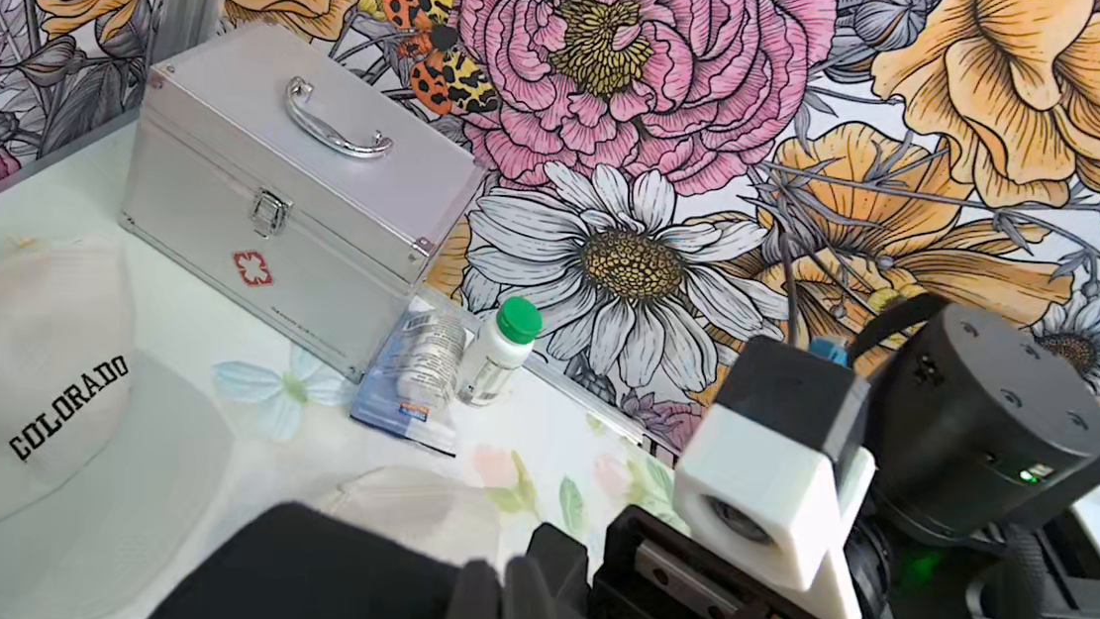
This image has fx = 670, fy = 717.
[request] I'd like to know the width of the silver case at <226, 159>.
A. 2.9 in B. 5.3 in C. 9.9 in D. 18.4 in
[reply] C.
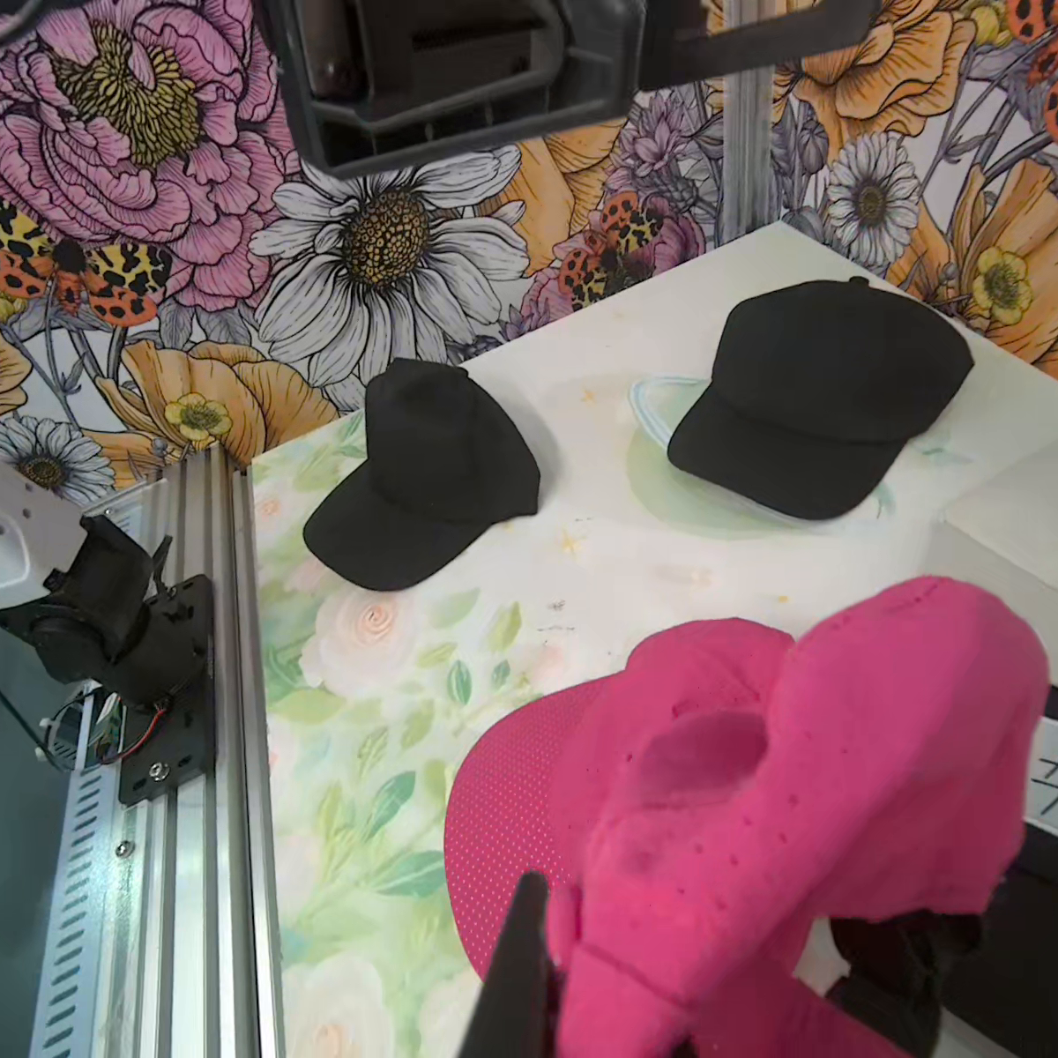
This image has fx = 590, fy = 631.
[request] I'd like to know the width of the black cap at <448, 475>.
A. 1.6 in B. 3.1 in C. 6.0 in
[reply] C.
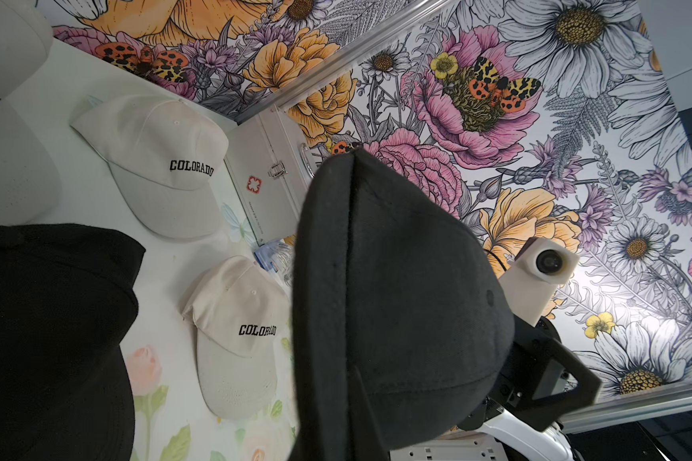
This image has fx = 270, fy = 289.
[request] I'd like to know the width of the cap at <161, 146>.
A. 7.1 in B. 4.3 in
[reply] A.
